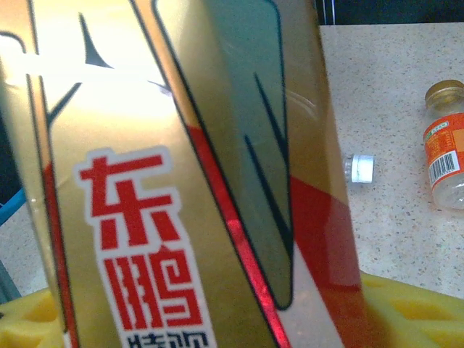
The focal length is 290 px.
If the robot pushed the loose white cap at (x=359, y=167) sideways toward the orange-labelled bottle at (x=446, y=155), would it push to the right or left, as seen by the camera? right
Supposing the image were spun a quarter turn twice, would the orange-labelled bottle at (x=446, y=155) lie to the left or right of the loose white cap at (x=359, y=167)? left
